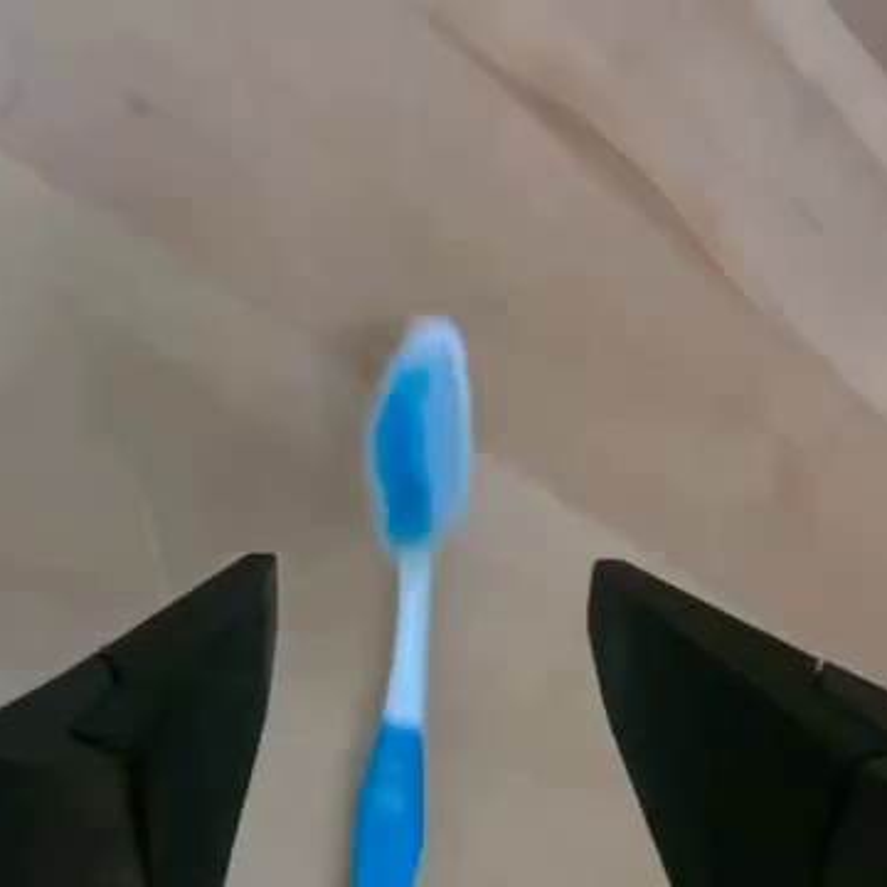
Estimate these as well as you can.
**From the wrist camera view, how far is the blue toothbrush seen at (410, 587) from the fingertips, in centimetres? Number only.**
2.2

